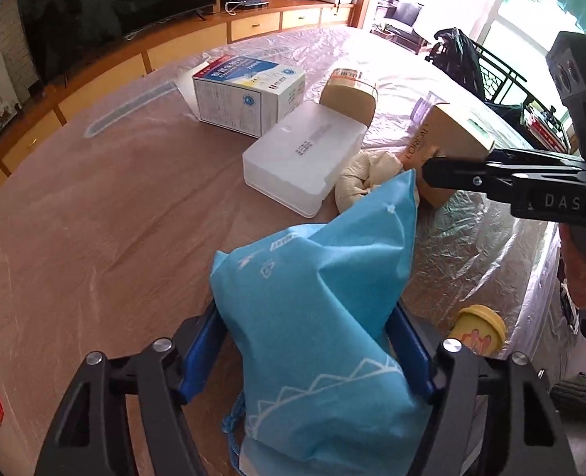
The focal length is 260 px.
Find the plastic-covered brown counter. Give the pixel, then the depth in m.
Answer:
[100,232], 0.135 m

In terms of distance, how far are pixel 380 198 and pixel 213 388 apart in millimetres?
117

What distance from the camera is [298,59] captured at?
0.25m

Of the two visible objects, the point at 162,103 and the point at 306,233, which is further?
the point at 162,103

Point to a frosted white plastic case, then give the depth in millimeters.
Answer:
(303, 163), 144 millimeters

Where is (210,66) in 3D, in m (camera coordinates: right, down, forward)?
(-0.067, -0.134, 0.161)

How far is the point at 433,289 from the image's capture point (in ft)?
0.45

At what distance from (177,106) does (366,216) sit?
0.20m

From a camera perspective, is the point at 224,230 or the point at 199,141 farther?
the point at 199,141

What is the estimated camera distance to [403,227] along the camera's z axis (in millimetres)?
91

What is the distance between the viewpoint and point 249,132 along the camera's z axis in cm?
17.8

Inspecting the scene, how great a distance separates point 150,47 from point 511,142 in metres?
1.57

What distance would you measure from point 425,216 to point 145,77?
1.085 feet

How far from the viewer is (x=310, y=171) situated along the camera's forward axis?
142mm

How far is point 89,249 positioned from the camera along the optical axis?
129 mm

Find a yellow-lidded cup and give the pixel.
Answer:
(476, 328)

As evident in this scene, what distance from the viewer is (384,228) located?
9.1 centimetres

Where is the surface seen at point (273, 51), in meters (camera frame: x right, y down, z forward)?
(-0.027, -0.233, 0.257)

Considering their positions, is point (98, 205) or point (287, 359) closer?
point (287, 359)

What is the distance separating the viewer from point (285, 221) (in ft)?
0.49
